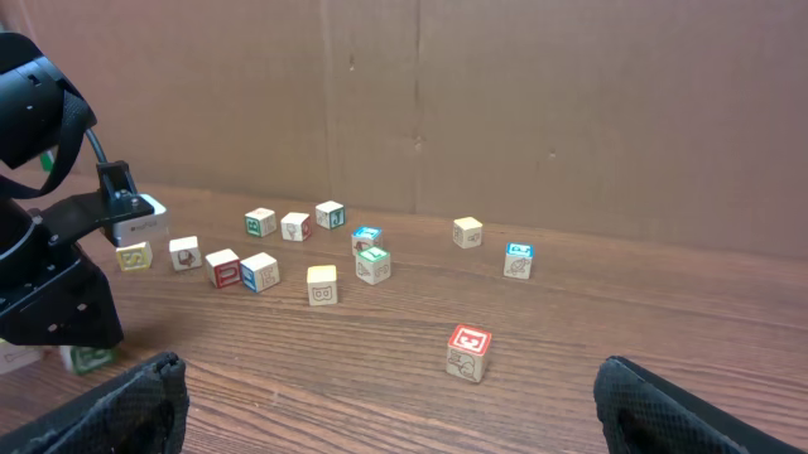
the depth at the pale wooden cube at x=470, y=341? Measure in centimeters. 34cm
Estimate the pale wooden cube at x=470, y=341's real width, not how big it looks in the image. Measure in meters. 0.03m
